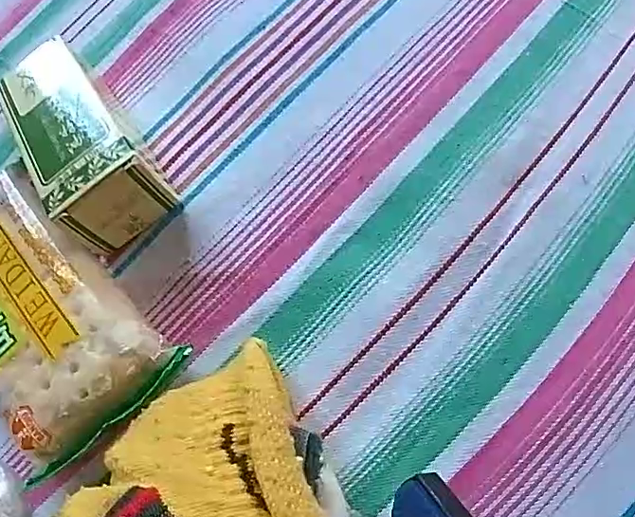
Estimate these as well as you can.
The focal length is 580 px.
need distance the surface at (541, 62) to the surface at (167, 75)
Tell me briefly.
Just about 129 millimetres.
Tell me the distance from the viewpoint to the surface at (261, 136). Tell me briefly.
About 180 millimetres.
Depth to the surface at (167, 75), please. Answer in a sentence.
It's about 198 millimetres away.
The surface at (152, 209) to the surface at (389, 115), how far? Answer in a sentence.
My estimate is 77 millimetres.
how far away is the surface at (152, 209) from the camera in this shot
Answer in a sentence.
It's about 168 millimetres away.
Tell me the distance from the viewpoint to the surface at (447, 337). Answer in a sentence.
It's roughly 146 millimetres from the lens.
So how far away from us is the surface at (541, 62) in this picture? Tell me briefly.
Roughly 169 millimetres.
